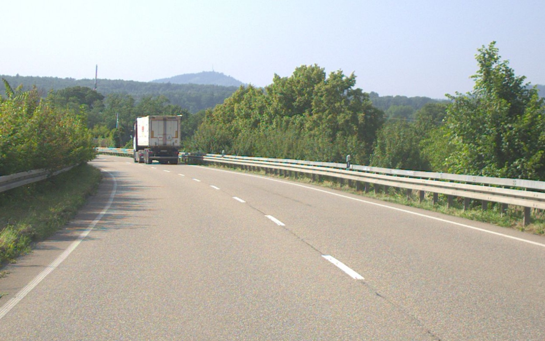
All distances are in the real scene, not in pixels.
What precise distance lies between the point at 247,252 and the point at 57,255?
9.18ft

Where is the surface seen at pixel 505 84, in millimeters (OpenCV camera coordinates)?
(7022, -2585, 44931)

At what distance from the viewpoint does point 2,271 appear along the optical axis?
56.4ft

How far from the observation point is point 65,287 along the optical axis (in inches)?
620

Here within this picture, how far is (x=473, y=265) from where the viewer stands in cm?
1911

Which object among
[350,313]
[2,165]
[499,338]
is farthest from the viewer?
[2,165]

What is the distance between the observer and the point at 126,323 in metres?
12.7

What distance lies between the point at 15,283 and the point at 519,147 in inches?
1151

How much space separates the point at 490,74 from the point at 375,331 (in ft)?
113

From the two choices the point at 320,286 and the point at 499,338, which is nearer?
the point at 499,338

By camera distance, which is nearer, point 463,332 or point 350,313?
point 463,332

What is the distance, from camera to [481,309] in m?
14.0

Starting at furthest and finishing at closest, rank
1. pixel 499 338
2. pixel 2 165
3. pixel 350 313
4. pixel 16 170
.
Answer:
pixel 16 170, pixel 2 165, pixel 350 313, pixel 499 338

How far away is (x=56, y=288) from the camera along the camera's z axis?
1566 cm

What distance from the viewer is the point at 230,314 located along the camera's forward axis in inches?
530

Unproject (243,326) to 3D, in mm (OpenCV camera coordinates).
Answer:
(-247, 1314, 12577)

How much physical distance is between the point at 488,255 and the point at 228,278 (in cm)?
530

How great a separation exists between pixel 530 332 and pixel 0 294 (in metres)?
5.60

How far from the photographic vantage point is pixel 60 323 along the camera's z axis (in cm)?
1276

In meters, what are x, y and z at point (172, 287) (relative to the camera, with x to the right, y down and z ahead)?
(-1.08, 1.25, 15.97)

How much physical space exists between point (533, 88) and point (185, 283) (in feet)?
99.3

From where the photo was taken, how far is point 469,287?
16.3 metres

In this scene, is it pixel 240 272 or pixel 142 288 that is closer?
pixel 142 288
